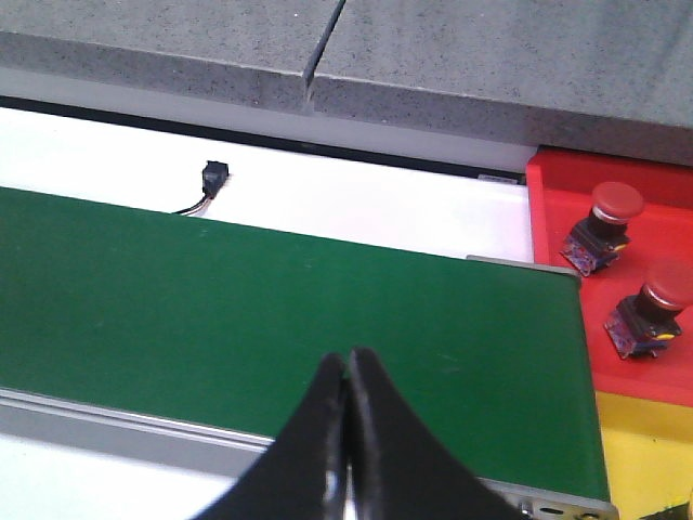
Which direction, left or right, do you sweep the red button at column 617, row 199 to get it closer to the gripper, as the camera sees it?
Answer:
left
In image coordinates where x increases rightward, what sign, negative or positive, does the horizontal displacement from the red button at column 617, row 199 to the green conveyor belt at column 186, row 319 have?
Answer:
negative
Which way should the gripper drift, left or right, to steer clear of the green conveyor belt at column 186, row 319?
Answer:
right
